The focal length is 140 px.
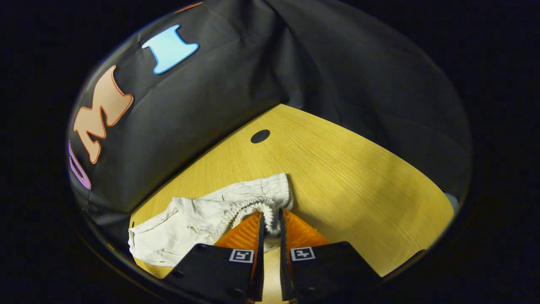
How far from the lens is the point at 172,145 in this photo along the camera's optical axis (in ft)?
1.184

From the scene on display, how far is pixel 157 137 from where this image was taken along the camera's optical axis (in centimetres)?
32.2

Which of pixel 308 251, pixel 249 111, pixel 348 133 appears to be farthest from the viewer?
pixel 249 111

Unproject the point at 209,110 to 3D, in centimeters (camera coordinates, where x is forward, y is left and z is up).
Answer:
(37.0, 18.9, 15.6)

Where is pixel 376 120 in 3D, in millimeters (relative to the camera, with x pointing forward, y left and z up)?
(375, -390, 146)

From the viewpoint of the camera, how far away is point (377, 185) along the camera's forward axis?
136 millimetres

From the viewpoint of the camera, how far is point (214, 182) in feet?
0.939

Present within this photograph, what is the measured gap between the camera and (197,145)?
406 millimetres

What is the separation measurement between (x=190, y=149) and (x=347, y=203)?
18.15 inches

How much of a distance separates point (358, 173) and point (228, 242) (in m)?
0.185

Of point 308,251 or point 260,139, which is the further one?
point 260,139

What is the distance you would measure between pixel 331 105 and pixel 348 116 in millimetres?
89

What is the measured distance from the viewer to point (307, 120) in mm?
315

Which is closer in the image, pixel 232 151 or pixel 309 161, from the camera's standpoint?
pixel 309 161

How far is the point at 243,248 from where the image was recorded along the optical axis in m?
0.072

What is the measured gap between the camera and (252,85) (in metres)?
0.393

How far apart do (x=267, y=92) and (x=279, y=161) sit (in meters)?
0.318

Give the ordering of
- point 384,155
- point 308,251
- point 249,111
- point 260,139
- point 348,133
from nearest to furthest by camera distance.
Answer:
point 308,251, point 384,155, point 348,133, point 260,139, point 249,111

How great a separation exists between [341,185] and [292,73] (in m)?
0.478

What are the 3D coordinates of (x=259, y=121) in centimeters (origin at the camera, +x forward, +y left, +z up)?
(41.7, 3.5, 12.0)

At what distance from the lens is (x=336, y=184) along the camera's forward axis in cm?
17.0

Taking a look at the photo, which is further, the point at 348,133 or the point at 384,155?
the point at 348,133

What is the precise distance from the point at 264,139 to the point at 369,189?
26.0cm
